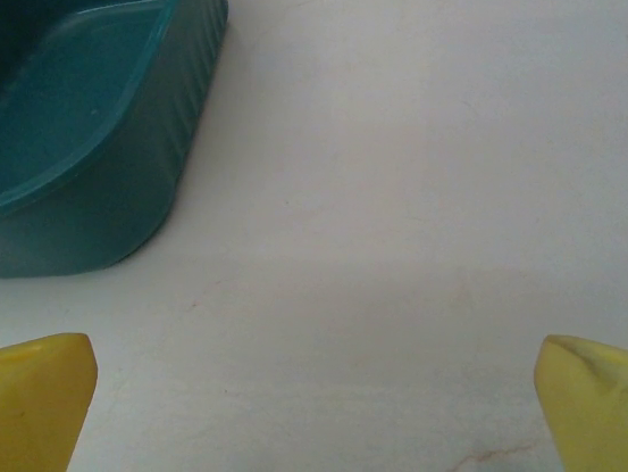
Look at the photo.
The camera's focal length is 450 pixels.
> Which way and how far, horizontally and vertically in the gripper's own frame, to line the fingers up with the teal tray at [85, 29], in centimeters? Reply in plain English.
To line the gripper up with the teal tray at [85, 29] in its own frame, it should move 16 cm left and 4 cm up.
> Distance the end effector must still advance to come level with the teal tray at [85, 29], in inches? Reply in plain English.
In the pointing direction, the distance still to close between the jaws and the teal tray at [85, 29] is 11 in.
